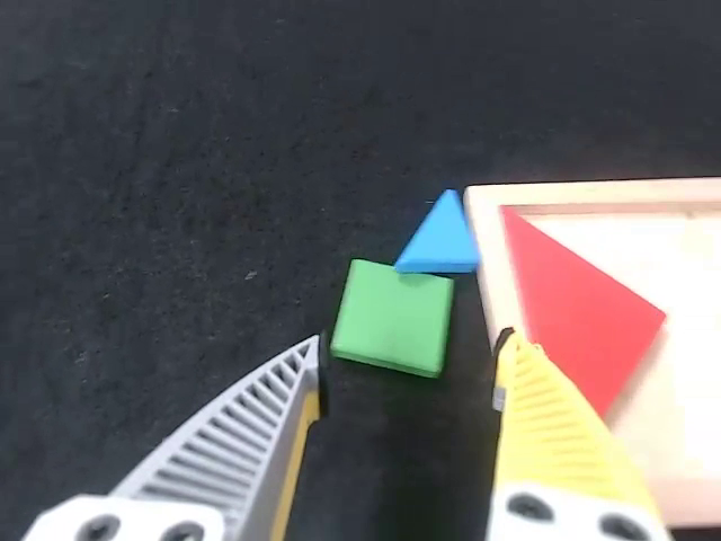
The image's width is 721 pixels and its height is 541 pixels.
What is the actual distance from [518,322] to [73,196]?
0.573 ft

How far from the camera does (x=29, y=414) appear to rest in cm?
16.4

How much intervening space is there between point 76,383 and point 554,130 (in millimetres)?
210

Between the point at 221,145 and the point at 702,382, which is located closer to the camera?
the point at 702,382

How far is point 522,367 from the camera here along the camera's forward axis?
0.12 m

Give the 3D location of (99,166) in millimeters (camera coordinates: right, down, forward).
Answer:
(-102, -40, 211)

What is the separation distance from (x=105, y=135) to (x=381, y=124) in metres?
0.12

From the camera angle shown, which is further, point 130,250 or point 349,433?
point 130,250

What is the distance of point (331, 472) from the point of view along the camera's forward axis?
0.515 ft

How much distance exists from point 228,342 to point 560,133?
16.2 centimetres

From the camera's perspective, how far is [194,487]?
82 mm

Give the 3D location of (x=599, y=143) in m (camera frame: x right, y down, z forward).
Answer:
(0.107, -0.051, 0.218)

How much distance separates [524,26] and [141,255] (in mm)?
207

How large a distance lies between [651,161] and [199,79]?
199 millimetres

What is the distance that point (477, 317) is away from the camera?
7.13 inches

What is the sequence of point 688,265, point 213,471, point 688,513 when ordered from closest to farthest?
point 213,471 → point 688,513 → point 688,265

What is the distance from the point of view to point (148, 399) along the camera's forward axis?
0.546ft

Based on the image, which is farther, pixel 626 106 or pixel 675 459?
pixel 626 106

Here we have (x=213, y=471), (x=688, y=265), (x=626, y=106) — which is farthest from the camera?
(x=626, y=106)

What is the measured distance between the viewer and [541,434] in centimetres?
9.5

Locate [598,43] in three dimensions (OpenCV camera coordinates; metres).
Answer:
(0.120, -0.106, 0.247)

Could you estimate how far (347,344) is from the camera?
166 millimetres

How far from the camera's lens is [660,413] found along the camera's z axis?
0.17 meters
